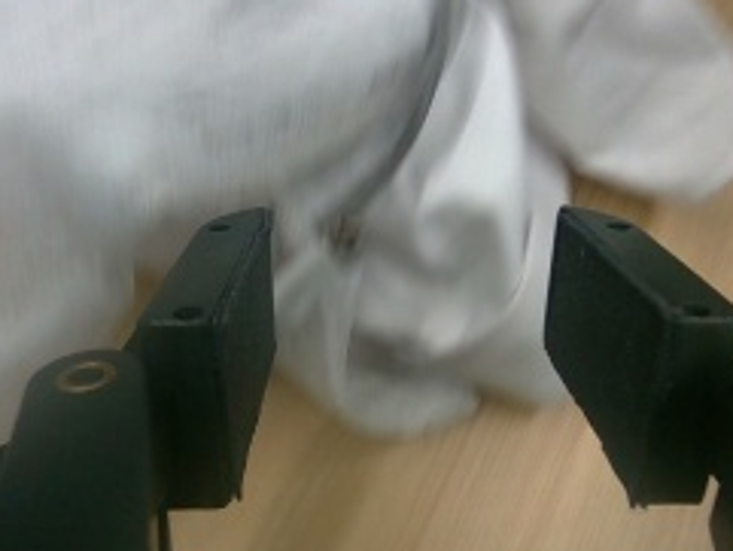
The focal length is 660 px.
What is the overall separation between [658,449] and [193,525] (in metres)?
0.12

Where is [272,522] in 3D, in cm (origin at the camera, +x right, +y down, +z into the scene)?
(-2.3, 6.1, 16.4)

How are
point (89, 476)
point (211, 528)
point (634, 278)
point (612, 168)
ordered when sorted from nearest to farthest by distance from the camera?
point (89, 476) < point (634, 278) < point (211, 528) < point (612, 168)

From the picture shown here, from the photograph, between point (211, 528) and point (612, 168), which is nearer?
point (211, 528)

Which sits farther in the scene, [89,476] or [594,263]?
[594,263]

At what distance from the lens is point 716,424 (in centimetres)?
7.7

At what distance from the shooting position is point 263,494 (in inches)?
6.58

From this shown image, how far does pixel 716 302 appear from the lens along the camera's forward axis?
7.8 centimetres

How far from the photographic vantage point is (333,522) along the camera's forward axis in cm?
16.5

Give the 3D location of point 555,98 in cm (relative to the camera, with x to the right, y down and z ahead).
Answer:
(6.0, -5.6, 20.9)

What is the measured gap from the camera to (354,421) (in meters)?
0.18

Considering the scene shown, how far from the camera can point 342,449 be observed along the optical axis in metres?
0.17

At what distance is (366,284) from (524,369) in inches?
1.93

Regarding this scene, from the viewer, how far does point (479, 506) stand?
0.17 m

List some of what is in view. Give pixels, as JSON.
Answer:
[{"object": "cloth", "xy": [107, 111]}]

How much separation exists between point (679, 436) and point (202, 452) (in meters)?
0.06

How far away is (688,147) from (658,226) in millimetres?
28

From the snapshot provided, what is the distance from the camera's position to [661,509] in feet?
0.56
